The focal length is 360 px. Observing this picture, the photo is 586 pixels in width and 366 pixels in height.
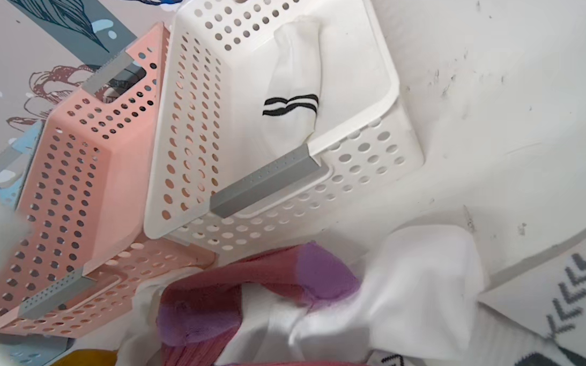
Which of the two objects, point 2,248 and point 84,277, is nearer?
point 2,248

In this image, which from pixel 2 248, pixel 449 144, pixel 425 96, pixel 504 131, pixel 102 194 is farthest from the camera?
pixel 102 194

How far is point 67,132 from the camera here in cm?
55.1

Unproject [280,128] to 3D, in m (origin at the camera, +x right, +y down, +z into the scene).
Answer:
(-0.008, -0.047, 0.356)

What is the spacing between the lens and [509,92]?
0.824ft

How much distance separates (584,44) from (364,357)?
10.08 inches

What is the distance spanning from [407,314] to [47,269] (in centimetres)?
40.0

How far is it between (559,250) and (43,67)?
0.666 m

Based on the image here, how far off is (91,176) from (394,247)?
0.462 meters

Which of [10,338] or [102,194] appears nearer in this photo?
[10,338]

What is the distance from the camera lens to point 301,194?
10.53 inches

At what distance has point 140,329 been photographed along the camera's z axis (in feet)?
1.088

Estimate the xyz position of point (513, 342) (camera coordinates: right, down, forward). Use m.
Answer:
(0.111, 0.074, 0.159)

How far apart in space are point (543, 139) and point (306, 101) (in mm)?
207

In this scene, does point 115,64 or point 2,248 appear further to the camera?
point 115,64

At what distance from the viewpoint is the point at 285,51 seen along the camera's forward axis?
0.400 m

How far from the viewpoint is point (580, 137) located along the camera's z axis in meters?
0.206

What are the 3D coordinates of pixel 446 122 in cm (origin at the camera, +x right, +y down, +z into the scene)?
(12.2, -4.4, 27.1)

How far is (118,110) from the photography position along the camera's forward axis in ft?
1.799

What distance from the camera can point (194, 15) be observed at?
1.509 ft

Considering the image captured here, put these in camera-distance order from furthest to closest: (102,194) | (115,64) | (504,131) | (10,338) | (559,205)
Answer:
(102,194)
(115,64)
(10,338)
(504,131)
(559,205)

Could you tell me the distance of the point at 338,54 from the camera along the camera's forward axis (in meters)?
0.384

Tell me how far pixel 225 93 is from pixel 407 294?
331 mm
